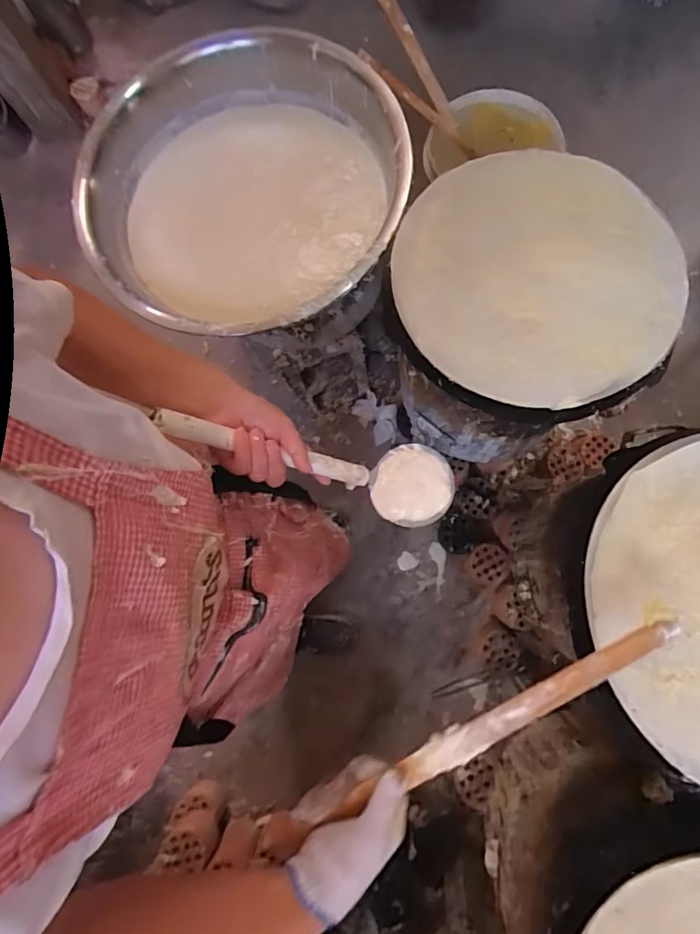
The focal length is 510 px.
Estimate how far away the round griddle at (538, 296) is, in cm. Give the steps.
Opposite edges: (392, 280), (689, 280)
Actual size ≈ 40.7 cm
Size in pixels = 689 - 392 = 297 px
Depth = focal length * actual size / size in pixels = 510 * 40.7 / 297 = 69.9 cm
